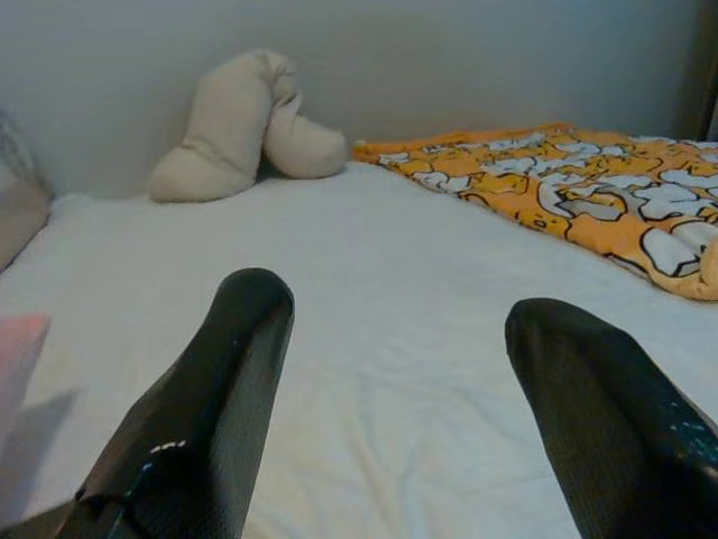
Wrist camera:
Camera distance of the spot at pixel (471, 499)? Answer: roughly 30.7 cm
What's the depth to the spot at pixel (31, 431)? Answer: roughly 38.9 cm
Tell me how far into the scene the spot at pixel (48, 417) sits, measured from the camera. Answer: roughly 40.4 cm
How far away from the viewer does the spot at pixel (314, 257) sit? Answer: roughly 69.5 cm
Give the depth of the spot at pixel (296, 75) relative to the camera. Answer: roughly 115.1 cm
